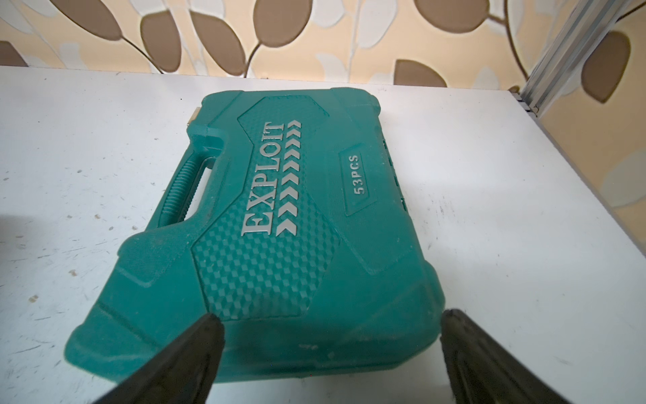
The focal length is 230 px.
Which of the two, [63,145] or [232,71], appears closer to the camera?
[63,145]

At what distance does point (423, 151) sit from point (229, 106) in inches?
9.00

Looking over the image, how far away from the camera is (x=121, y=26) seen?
0.382m

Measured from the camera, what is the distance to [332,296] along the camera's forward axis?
0.388ft

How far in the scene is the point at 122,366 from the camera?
0.101 metres

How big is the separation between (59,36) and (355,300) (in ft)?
2.124

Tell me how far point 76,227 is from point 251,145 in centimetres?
18.0

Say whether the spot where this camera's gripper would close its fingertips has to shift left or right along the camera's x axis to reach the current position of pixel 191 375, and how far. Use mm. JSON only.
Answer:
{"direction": "left", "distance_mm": 53}

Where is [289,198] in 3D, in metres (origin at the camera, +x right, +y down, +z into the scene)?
(-0.027, 0.000, 0.159)

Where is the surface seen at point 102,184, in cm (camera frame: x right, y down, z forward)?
(-24.1, -1.4, 24.1)

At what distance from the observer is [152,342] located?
10.6cm

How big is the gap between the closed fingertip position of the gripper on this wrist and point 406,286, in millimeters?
45

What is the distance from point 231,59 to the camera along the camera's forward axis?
402 mm

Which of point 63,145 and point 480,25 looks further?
point 480,25

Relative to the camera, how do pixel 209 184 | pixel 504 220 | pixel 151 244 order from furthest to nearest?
1. pixel 504 220
2. pixel 209 184
3. pixel 151 244

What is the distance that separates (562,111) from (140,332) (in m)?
0.543

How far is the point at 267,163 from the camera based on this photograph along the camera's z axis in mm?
182

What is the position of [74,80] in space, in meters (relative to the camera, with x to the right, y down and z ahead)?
(-0.436, -0.190, 0.388)

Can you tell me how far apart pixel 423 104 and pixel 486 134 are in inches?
3.83

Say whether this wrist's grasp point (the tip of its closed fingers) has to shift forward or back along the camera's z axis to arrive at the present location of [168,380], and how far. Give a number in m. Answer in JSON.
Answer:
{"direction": "back", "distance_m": 0.028}

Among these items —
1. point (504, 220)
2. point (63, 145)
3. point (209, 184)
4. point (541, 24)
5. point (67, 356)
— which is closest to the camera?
point (67, 356)

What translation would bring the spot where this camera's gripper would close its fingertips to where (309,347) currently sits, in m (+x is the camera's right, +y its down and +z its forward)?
(-0.013, 0.013, 0.010)

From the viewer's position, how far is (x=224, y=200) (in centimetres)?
15.8

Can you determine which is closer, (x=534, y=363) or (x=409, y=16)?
(x=534, y=363)

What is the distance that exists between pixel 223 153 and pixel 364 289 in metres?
0.154

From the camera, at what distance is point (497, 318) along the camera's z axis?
0.165m

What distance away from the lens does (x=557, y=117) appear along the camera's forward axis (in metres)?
0.351
